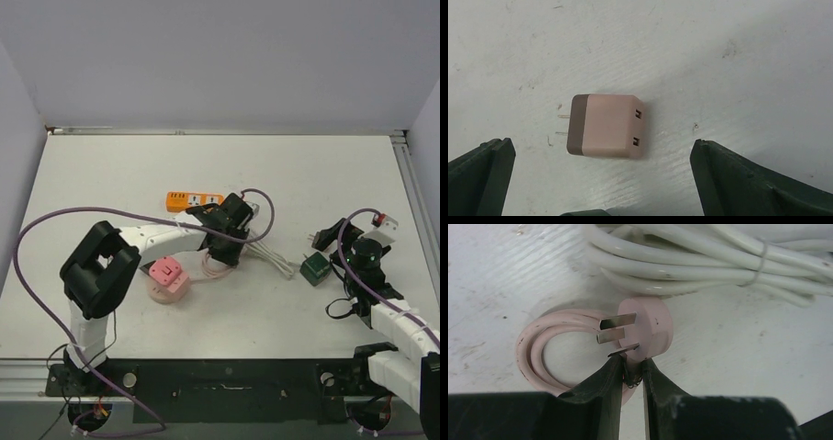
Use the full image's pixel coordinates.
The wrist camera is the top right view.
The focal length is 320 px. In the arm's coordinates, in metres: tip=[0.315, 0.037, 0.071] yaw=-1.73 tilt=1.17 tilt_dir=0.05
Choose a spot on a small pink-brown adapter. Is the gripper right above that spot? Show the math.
Small pink-brown adapter: pixel (607, 125)
Going straight down, the gripper lands at: (651, 158)
Error right in the picture ~ -0.020 m
Error up in the picture ~ 0.019 m
Picture right, in the arm's axes = (cos(yaw), sin(yaw)) = (cos(-1.73), sin(-1.73)) = (-0.159, -0.987)
Picture up, in the arm's axes = (-sin(yaw), cos(yaw)) = (0.987, -0.159)
Move = error right * picture right + error up * picture up = -0.020 * (-0.159, -0.987) + 0.019 * (0.987, -0.159) = (0.022, 0.017) m
Target = tip + move = (0.315, 0.037) + (0.022, 0.017) = (0.337, 0.054) m
Length of the move = sqrt(0.022**2 + 0.017**2) = 0.028 m
Lined up (within 0.02 m)? 0.028 >= 0.02, so no
